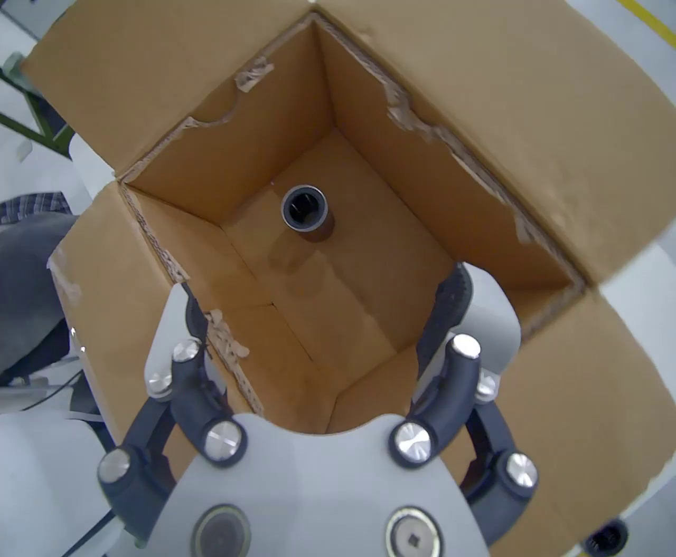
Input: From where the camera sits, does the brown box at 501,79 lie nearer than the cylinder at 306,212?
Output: Yes
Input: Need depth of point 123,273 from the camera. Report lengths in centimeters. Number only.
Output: 20.2
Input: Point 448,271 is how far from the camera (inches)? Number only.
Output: 11.9
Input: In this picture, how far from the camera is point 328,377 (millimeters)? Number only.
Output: 317
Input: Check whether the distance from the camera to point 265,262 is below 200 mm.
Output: No
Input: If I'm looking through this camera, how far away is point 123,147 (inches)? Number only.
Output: 8.3
